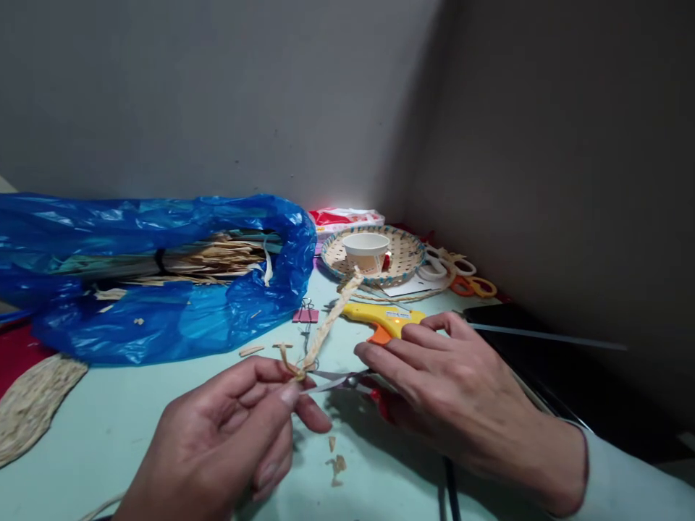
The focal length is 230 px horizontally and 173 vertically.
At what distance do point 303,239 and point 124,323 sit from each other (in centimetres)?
26.2

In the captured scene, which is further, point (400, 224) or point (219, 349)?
point (400, 224)

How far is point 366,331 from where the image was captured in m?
0.28

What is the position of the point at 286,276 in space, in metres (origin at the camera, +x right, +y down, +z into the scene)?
(-0.082, 0.028, 0.297)

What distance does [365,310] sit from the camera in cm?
28.8

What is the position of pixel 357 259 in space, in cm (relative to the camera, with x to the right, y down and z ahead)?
(1.5, -0.3, 35.5)

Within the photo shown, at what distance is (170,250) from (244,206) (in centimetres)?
15.6

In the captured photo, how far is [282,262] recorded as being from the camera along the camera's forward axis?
0.982ft

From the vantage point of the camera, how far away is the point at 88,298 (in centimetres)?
29.2

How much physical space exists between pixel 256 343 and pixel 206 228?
0.773 ft

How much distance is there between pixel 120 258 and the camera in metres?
0.32

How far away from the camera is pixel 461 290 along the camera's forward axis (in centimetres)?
35.5

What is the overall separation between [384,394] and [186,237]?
350 millimetres

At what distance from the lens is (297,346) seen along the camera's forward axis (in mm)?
256

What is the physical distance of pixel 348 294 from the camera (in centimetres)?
19.4

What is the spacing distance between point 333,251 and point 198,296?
248mm

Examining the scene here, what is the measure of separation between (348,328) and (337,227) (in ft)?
0.91

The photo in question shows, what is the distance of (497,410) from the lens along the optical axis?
5.27 inches

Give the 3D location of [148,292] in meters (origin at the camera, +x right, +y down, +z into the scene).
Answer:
(-0.298, 0.063, 0.308)
